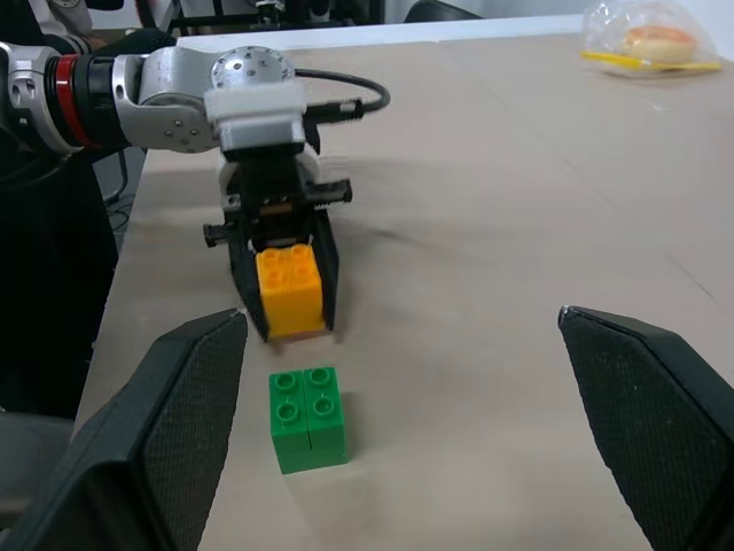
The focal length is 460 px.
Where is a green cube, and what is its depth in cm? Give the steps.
Pixel: (289, 427)
Endpoints: (283, 374), (292, 452)
Size in pixels = √((292 − 283)² + (452 − 374)²) = 79 px
Actual size ≈ 3.2 cm
Depth = focal length × actual size / size in pixels = 460 × 3.2 / 79 = 18.6 cm
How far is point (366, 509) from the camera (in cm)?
19.0
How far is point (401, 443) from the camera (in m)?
0.210
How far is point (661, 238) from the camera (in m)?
0.327
